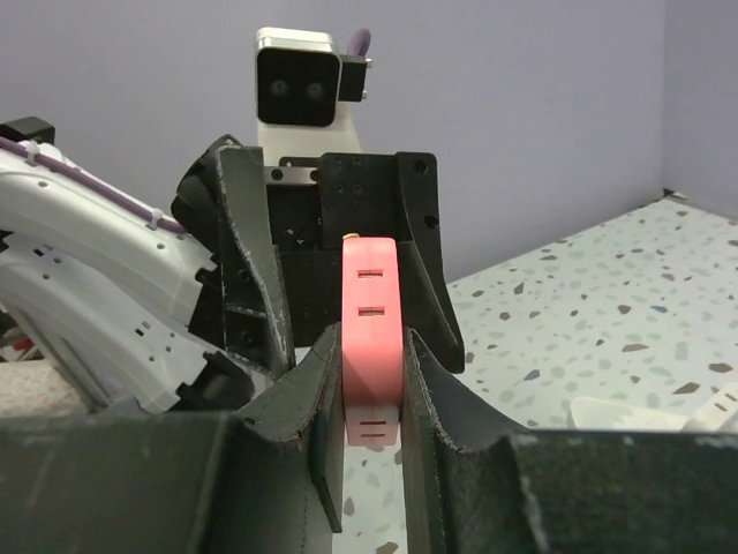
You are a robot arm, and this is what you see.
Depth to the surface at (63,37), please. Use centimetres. ~51.0 centimetres
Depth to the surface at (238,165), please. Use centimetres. ~20.4 centimetres
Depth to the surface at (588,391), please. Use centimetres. ~47.3 centimetres
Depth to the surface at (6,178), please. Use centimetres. ~31.1 centimetres
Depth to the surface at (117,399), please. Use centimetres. ~68.7 centimetres
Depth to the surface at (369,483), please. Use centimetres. ~45.5 centimetres
